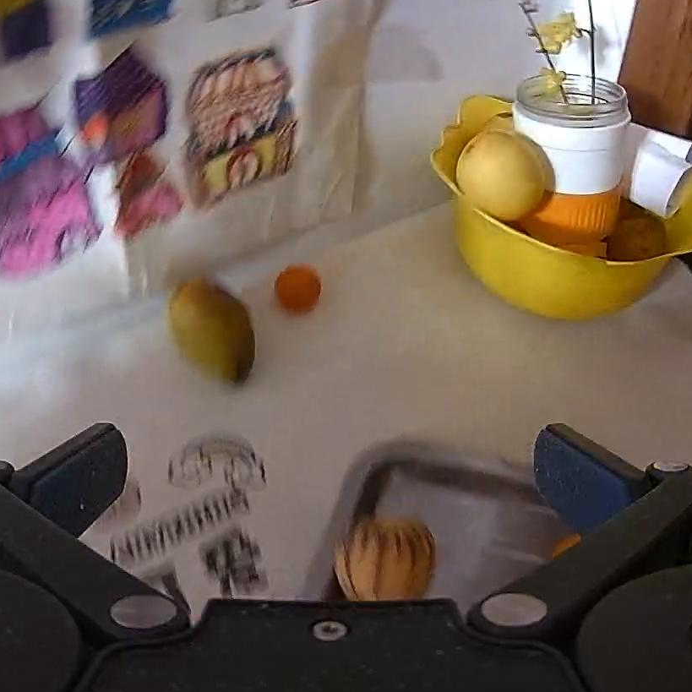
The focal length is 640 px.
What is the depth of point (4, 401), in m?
0.39
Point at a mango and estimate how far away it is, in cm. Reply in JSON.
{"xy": [211, 331], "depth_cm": 39.5}
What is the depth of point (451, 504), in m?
0.35
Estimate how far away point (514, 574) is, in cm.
31.4
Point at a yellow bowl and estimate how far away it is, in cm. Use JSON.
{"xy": [564, 270], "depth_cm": 39.3}
